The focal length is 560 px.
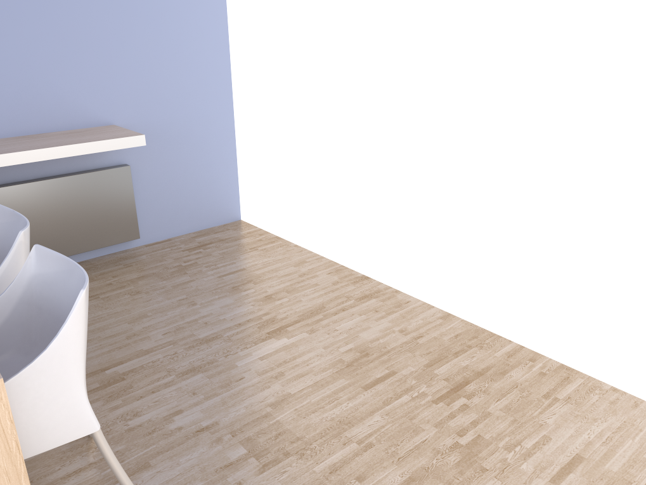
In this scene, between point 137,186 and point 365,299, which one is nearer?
point 365,299

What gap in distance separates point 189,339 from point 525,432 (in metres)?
1.56

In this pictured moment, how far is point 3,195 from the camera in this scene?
3.18 metres

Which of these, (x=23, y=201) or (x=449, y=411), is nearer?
(x=449, y=411)

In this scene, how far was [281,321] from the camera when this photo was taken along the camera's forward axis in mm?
2896

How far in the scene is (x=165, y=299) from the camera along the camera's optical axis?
3.14 metres

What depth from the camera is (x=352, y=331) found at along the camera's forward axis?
2.80m

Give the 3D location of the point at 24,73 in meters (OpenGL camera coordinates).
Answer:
(-1.67, 0.95, -3.15)

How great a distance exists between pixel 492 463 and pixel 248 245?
234 centimetres

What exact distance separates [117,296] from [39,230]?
674 mm

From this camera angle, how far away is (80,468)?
1955 millimetres

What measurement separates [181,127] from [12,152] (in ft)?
4.09

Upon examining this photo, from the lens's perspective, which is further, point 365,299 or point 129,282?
point 129,282

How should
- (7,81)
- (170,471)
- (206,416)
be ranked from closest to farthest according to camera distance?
1. (170,471)
2. (206,416)
3. (7,81)

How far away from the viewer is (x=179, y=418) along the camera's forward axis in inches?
86.3

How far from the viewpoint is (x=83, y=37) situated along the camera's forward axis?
3300mm

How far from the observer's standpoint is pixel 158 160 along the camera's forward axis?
381 centimetres

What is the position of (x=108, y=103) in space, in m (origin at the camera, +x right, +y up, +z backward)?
(-1.34, 0.86, -3.49)

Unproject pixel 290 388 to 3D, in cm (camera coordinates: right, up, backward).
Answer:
(-14, -61, -237)

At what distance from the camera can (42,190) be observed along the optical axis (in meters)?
3.31

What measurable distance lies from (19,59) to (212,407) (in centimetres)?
225

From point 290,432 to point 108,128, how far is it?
7.42 ft

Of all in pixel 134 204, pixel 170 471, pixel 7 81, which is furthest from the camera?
pixel 134 204
